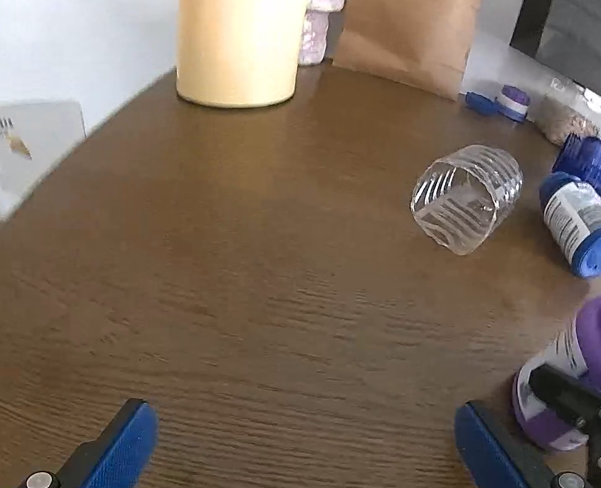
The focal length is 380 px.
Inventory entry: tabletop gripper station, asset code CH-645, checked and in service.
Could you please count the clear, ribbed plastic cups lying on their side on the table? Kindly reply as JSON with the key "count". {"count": 1}
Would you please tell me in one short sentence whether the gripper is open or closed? The gripper is open.
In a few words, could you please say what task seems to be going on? Picking up or sorting tabletop items
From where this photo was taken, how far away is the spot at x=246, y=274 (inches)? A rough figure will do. The spot at x=246, y=274 sits about 9 inches away.
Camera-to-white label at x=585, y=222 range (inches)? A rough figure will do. About 10 inches.
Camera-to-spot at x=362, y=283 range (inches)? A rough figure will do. Estimated at 9 inches.
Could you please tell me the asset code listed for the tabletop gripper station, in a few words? Asset code CH-645
